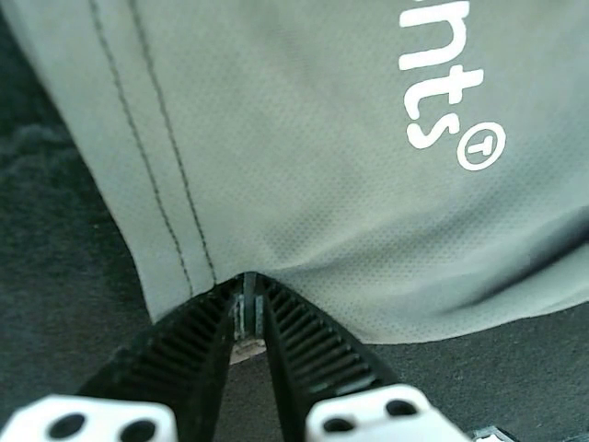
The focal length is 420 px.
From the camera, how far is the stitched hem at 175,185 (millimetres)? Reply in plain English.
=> Maybe 103 mm.
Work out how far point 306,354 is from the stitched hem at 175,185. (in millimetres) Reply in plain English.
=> Best guess: 51 mm.
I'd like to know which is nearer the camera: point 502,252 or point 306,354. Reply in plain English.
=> Point 306,354 is closer.
